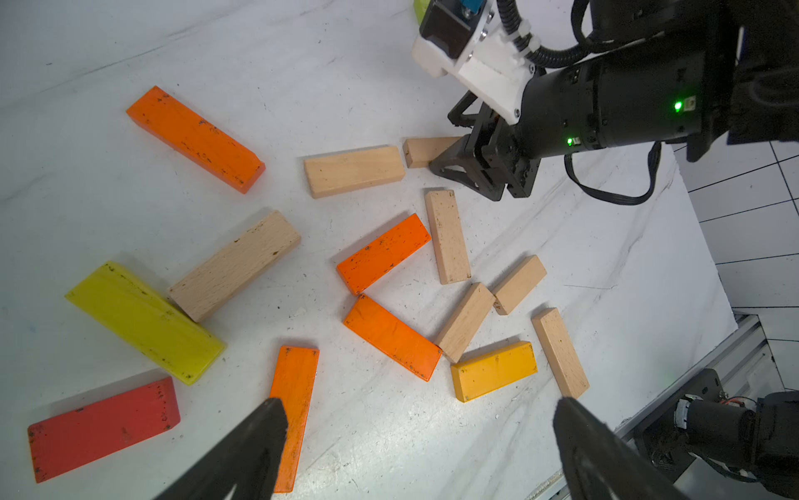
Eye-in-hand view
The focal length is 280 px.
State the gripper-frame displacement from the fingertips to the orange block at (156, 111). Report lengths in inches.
Left: 7 inches, up: 3 inches and forward: 7 inches
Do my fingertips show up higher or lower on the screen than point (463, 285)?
Lower
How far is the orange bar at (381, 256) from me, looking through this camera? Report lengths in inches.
Approximately 10 inches
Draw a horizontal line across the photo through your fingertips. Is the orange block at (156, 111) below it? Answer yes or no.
No
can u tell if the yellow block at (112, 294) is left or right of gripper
Left
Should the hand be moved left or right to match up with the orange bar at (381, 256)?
Left
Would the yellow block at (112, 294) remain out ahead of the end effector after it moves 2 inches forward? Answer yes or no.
Yes
